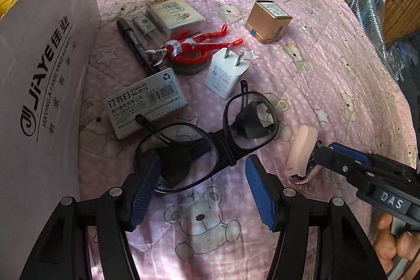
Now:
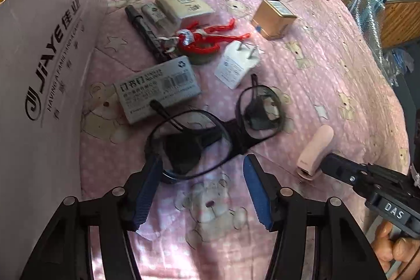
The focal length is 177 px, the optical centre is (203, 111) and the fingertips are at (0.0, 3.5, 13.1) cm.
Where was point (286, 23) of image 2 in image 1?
[281, 25]
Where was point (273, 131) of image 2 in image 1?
[267, 139]
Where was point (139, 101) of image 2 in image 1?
[126, 116]
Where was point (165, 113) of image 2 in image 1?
[151, 127]
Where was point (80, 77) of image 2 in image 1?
[75, 92]
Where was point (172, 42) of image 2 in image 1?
[159, 55]
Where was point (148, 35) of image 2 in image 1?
[137, 48]
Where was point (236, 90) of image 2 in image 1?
[227, 99]
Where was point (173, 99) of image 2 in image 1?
[159, 112]
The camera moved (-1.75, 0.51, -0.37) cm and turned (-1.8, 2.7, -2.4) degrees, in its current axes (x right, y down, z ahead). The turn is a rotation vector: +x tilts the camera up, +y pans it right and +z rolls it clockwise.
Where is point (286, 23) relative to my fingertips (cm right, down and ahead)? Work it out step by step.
Match in image 1: (281, 25)
Lens distortion: too large to triangulate
Depth ≈ 22.2 cm
Right of the camera ≈ 12.6 cm
Down from the camera ≈ -13.2 cm
Offset = (right, down, depth) - fingertips = (12.6, -13.2, 22.2) - (0.0, 3.5, 13.1) = (12.6, -16.7, 9.1) cm
Would closing now pinch that exact spot? no
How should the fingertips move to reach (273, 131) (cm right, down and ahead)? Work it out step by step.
Match in image 1: (267, 139)
Lens distortion: small
Without the rotation = (267, 139) rotated by (1.8, -2.7, 2.4) degrees = (256, 135)
Disparity in x = 256 - 273 = -17 px
Pixels from centre = 256 - 203 = 53 px
Depth = (focal length × move right - pixels from centre × move ahead) / disparity = (177 × (-1.75) - 53 × (-0.37)) / (-17) = (-309.75 - (-19.61)) / (-17) = -290.14 / (-17) = 17.1 cm
Right of the camera ≈ 7.2 cm
Down from the camera ≈ 2.1 cm
Offset = (right, down, depth) - fingertips = (7.2, 2.1, 17.1) - (0.0, 3.5, 13.1) = (7.2, -1.4, 4.0) cm
Would closing now pinch that exact spot? no
